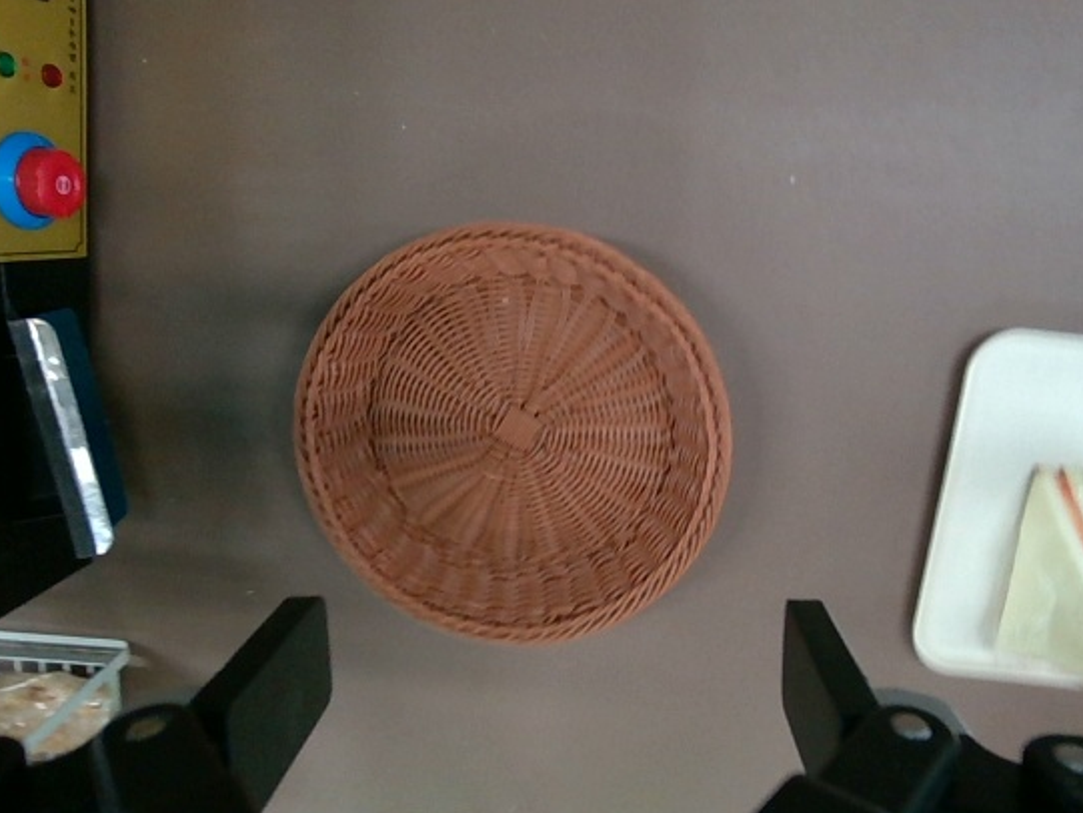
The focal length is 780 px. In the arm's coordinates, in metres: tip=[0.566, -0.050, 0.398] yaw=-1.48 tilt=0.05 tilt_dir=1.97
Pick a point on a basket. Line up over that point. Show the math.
Basket: pixel (515, 409)
Going straight down, the gripper lands at: (625, 337)
Offset right in the picture ≈ -0.079 m
Offset up in the picture ≈ -0.051 m
Picture right, in the arm's axes = (cos(yaw), sin(yaw)) = (cos(-1.48), sin(-1.48)) = (0.091, -0.996)
Picture up, in the arm's axes = (-sin(yaw), cos(yaw)) = (0.996, 0.091)
Move = offset right · picture right + offset up · picture up = -0.079 · (0.091, -0.996) + (-0.051) · (0.996, 0.091) = (-0.058, 0.074) m
Goal = tip + move = (0.566, -0.050) + (-0.058, 0.074) = (0.508, 0.024) m
Length of the move = √((-0.058)² + 0.074²) = 0.094 m
Already lined up (within 0.02 m)? 0.094 ≥ 0.02, so no
